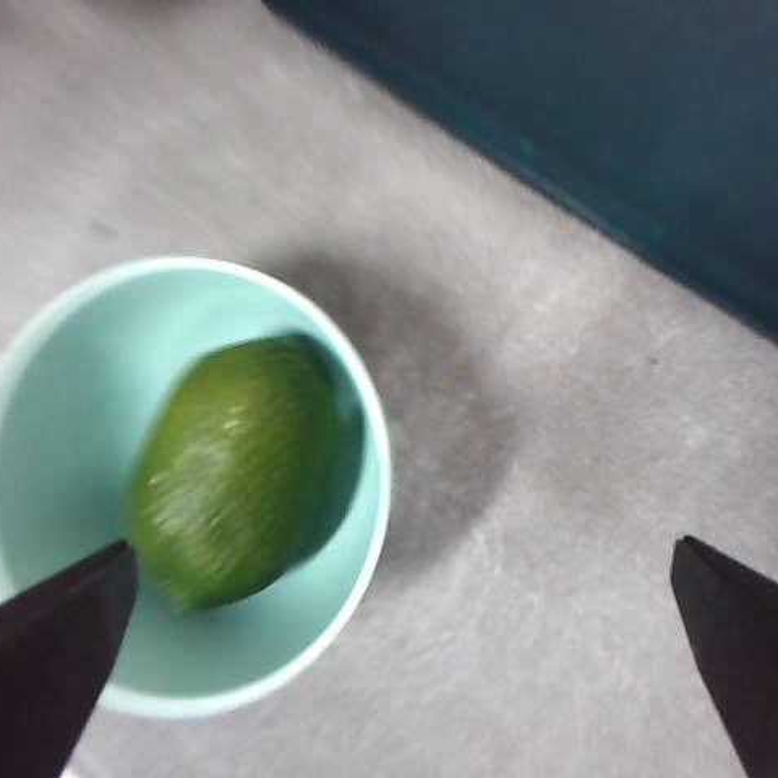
In the picture, is moving to the bowl @ (x=75, y=393) from the centre a move away from or towards the right edge?
away from
If the dark tray @ (x=726, y=136) were pushed a little toward the right edge of the frame, would it get farther from the centre?
yes
